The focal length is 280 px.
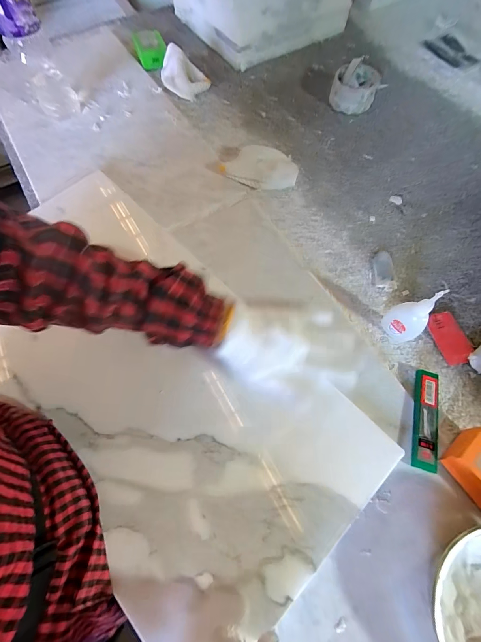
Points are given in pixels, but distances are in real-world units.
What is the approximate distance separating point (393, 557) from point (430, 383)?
7.48 inches

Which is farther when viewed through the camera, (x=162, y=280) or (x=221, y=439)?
(x=221, y=439)

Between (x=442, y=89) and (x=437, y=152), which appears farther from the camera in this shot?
(x=442, y=89)

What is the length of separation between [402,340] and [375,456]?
156 mm

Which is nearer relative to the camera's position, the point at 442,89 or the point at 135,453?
the point at 135,453

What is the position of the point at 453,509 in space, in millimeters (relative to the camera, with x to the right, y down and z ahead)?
(227, 200, 303)

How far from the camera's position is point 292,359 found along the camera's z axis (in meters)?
0.318

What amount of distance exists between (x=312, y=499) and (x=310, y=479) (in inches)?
0.74

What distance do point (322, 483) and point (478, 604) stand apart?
163 mm

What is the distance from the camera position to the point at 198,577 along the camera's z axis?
10.87 inches

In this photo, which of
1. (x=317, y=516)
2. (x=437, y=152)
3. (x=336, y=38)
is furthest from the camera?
(x=336, y=38)

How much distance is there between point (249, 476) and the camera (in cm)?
30.7

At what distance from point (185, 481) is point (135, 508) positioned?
0.056 m

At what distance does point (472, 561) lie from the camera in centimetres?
27.3

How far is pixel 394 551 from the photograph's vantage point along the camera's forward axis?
0.292 metres

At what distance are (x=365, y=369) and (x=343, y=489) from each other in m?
0.138

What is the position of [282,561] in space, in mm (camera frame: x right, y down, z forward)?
(42, 237, 280)

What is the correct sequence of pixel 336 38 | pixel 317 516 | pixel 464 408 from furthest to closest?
pixel 336 38 → pixel 464 408 → pixel 317 516

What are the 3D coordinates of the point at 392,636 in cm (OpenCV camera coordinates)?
(14.3, 29.6, 26.8)

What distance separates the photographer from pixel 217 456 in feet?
1.034

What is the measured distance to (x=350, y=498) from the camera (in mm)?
298

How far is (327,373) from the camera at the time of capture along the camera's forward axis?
1.085 ft

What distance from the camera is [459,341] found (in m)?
0.385
